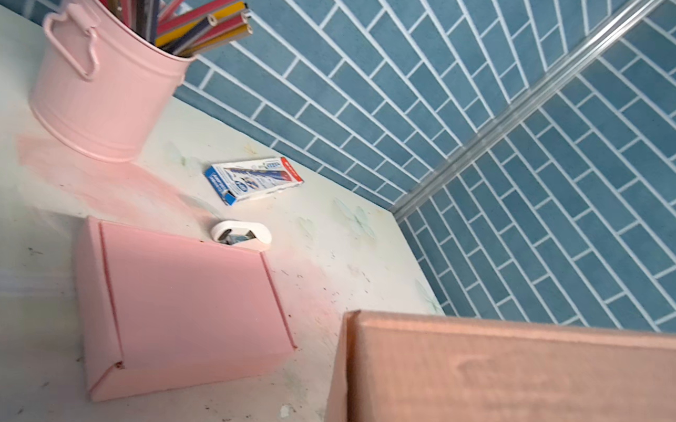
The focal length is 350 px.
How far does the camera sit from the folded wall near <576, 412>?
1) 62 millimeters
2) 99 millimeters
1)
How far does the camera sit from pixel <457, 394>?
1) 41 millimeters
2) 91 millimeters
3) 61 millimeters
3)
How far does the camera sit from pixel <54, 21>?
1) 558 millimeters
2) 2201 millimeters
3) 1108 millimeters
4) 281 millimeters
4)
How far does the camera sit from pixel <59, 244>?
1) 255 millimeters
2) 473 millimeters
1)
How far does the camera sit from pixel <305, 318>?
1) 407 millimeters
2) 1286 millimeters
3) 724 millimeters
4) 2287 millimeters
1)
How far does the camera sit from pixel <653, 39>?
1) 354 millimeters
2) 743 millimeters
2)
